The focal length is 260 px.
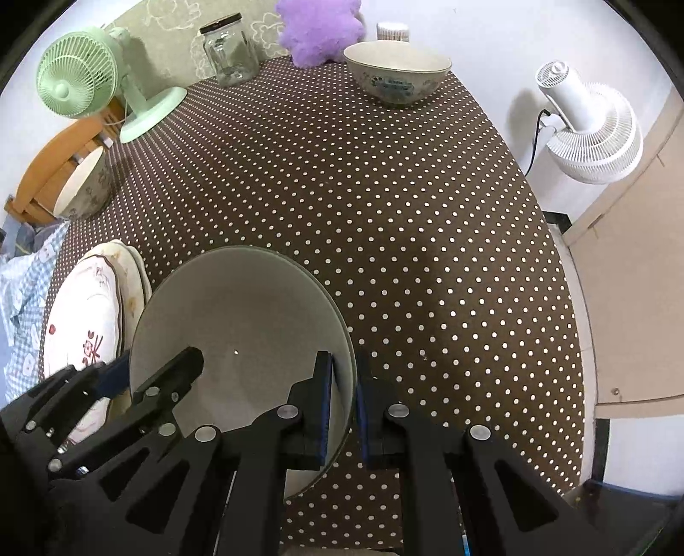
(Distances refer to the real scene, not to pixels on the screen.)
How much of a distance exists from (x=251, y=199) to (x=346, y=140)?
0.116 meters

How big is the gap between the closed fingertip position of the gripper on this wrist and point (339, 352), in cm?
2.7

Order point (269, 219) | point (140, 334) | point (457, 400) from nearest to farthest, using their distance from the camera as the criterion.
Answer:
point (140, 334) → point (457, 400) → point (269, 219)

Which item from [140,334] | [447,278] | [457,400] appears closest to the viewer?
[140,334]

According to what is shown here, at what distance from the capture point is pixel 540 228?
0.191 meters

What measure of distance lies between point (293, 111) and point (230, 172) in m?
0.119

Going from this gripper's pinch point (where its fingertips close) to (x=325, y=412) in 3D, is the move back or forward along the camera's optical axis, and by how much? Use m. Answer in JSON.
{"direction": "back", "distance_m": 0.053}

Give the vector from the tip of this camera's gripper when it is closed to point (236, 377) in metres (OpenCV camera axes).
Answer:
(-0.061, 0.012, 0.009)

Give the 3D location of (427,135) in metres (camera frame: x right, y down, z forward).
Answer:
(0.095, -0.170, 0.238)

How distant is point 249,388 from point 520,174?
1.039ft

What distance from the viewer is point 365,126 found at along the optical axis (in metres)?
0.248

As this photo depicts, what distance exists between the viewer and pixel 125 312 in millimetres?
148

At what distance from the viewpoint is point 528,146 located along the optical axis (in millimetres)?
572

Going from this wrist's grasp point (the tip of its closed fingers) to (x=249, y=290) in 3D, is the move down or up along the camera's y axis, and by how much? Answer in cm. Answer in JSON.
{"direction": "up", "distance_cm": 3.8}

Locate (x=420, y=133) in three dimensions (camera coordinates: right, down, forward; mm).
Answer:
(88, -174, 240)

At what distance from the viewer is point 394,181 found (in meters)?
0.219

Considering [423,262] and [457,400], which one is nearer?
[457,400]

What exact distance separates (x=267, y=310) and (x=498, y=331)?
15.9 centimetres

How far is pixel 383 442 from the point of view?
6.5cm

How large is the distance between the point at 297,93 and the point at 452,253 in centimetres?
30.8

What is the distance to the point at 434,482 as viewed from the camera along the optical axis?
1.83 inches

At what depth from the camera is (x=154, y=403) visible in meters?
0.081

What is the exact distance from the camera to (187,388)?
0.361 ft

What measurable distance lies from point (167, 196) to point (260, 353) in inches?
9.47

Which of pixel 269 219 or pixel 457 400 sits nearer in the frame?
pixel 457 400

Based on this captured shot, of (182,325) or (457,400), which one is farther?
(457,400)

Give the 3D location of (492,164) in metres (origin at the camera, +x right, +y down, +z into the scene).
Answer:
(0.160, -0.136, 0.220)
